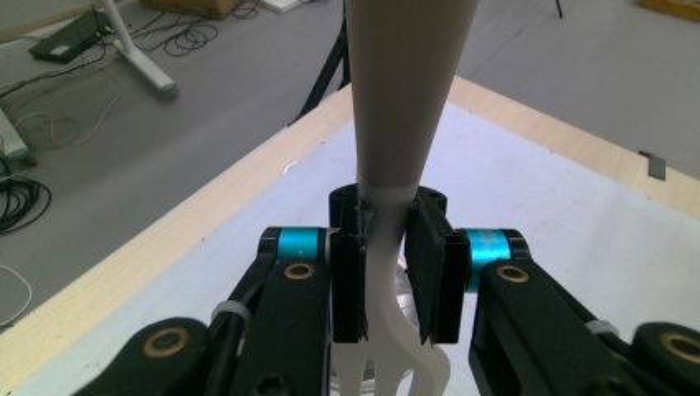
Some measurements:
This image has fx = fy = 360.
<question>Find the real distance, not the image one, between the spot at pixel x=331, y=56 and the spot at pixel x=614, y=167. In feet, please.</question>
<answer>3.7</answer>
<question>Can you tell how much farther the camera is from the spot at pixel x=35, y=53 than from the spot at pixel x=543, y=241? In feet, please.</question>
<answer>4.2</answer>
<question>Figure out the depth difference between the spot at pixel x=164, y=61 and the closer spot at pixel x=614, y=167
In feet, please.</question>
<answer>4.0</answer>
<question>Estimate depth: the spot at pixel x=38, y=165. In feet, please.</question>
<answer>4.3</answer>
